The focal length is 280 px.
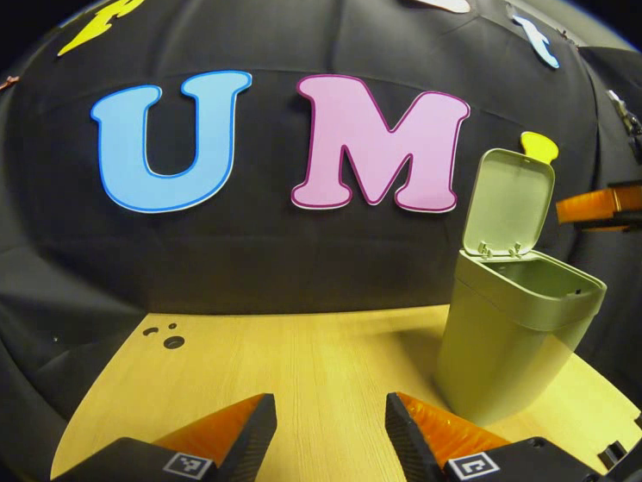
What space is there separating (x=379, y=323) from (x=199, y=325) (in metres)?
0.430

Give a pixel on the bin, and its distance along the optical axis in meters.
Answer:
(514, 336), 0.248 meters

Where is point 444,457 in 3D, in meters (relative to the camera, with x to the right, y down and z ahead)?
(0.045, 0.086, 0.062)

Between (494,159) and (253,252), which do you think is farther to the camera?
(253,252)

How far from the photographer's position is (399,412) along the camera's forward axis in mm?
105

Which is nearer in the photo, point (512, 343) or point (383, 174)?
point (512, 343)

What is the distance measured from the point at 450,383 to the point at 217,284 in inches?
20.44

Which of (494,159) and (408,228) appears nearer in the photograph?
(494,159)

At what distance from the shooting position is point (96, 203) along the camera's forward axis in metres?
0.426

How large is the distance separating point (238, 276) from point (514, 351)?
0.527 m

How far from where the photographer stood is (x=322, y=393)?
39.1 centimetres

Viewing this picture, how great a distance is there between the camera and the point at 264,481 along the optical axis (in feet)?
0.691

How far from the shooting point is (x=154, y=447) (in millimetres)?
58

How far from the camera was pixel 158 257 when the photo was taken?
20.48 inches

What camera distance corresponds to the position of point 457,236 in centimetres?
58.2

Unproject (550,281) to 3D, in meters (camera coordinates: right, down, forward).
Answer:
(0.400, 0.063, 0.355)

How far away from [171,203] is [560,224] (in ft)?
3.292

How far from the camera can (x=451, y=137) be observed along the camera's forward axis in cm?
49.3

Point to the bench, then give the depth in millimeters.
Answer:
(309, 389), 401 millimeters
